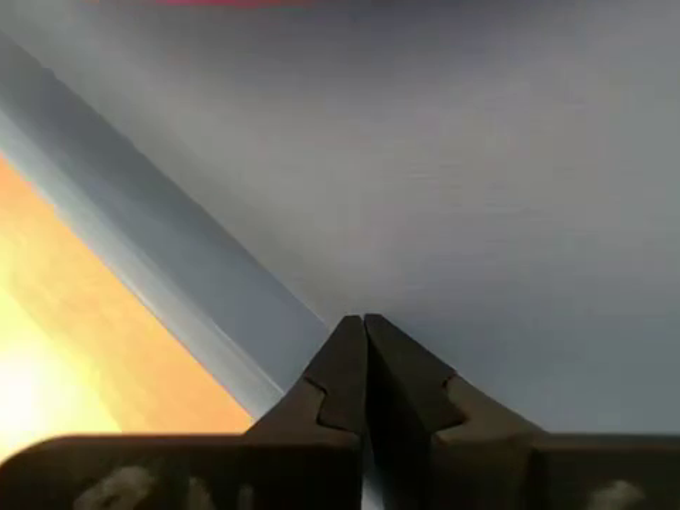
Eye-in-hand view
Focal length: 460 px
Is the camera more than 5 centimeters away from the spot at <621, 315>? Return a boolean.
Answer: True
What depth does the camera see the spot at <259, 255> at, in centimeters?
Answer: Close to 12.2 centimeters.
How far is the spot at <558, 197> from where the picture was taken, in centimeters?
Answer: 10.2 centimeters.
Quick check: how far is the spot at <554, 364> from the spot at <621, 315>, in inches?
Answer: My estimate is 0.7 inches.
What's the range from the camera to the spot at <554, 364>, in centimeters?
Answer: About 10.3 centimeters.
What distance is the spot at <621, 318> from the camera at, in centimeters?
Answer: It's 9.9 centimeters away.
